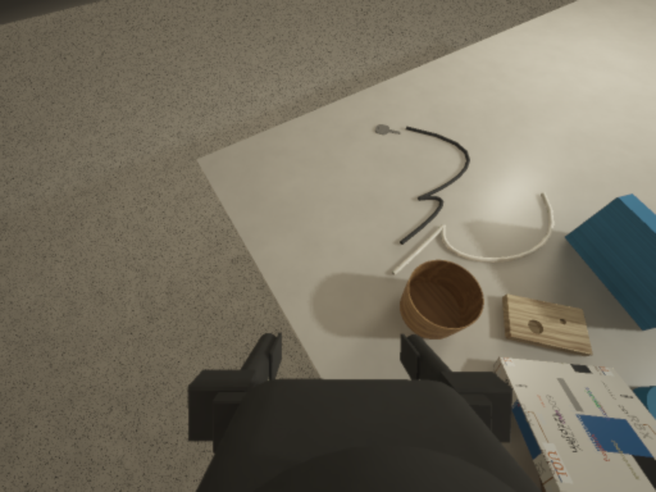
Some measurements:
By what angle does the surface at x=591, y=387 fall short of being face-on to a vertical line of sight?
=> 25°
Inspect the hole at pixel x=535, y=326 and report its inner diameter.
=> 0.016 m
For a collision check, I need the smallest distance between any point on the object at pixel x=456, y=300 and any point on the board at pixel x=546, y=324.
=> 0.049 m
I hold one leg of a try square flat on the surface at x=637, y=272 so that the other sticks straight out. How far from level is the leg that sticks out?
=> 0°
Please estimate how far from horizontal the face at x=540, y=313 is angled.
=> 1°
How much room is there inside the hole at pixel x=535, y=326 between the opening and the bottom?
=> 0.007 m
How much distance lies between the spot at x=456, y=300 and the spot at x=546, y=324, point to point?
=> 0.096 m
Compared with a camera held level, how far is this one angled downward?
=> 59°
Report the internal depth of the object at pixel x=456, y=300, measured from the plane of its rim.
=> 0.056 m
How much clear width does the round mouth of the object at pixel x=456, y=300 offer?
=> 0.074 m
